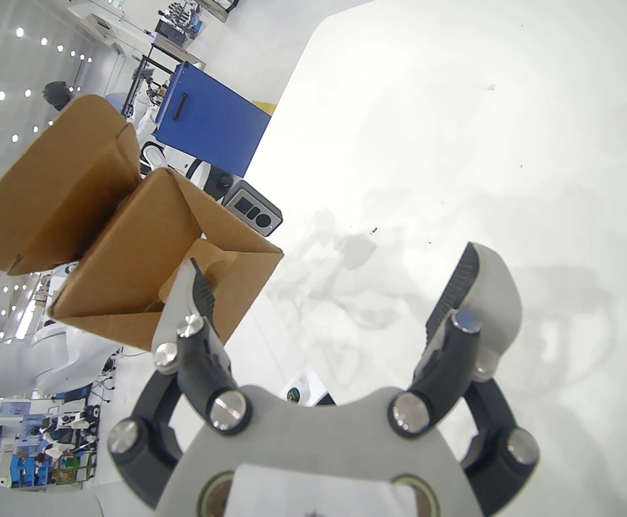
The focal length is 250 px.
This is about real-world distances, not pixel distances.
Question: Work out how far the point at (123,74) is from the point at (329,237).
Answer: Around 6769 mm

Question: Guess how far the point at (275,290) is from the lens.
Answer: Around 457 mm

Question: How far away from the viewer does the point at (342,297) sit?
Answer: Around 346 mm

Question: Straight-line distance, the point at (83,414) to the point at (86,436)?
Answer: Around 376 mm

